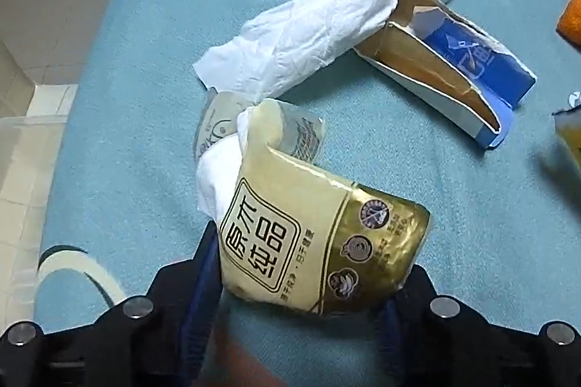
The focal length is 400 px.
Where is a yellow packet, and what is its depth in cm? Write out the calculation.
Pixel: (308, 238)
Endpoints: (234, 192), (421, 244)
Size in the image = √((421 - 234)² + (244 - 192)²) = 194 px
Real size ≈ 4.5 cm
Depth = focal length × real size / size in the image = 400 × 4.5 / 194 = 9.3 cm
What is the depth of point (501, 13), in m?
0.194
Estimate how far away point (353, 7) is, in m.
0.142
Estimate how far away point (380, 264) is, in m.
0.081
